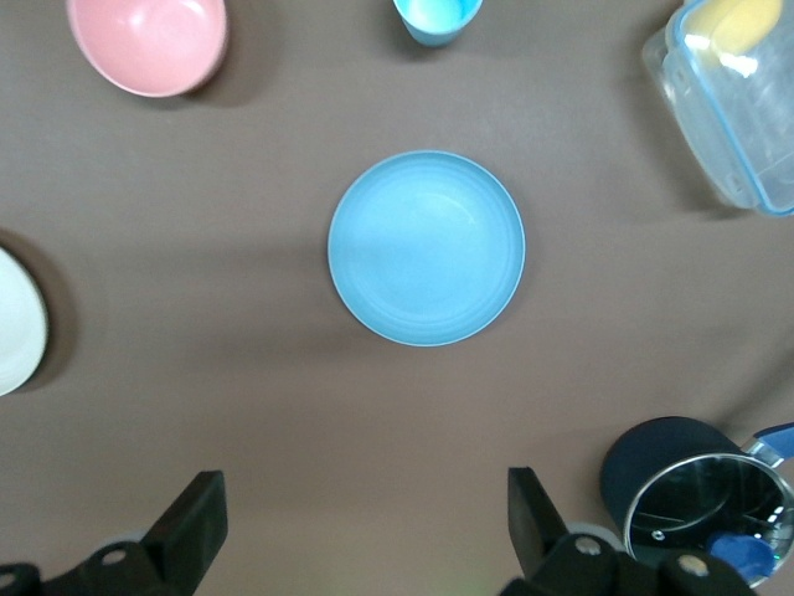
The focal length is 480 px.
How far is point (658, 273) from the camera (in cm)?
50.4
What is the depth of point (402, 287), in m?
0.516
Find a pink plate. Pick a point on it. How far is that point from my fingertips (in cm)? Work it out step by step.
Where the fingertips would meet: pixel (368, 474), depth ≈ 16.4 cm
Pink plate: pixel (158, 49), depth ≈ 46.2 cm
Forward = object depth − fingertip depth = 46.2 − 16.4 = 29.8 cm
Right of the fingertips ≈ -22.4 cm
Down from the fingertips ≈ -30.3 cm
Total distance = √(forward² + right² + down²) = √(29.8² + (-22.4)² + (-30.3)²) = 48.0 cm
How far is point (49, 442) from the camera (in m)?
0.574
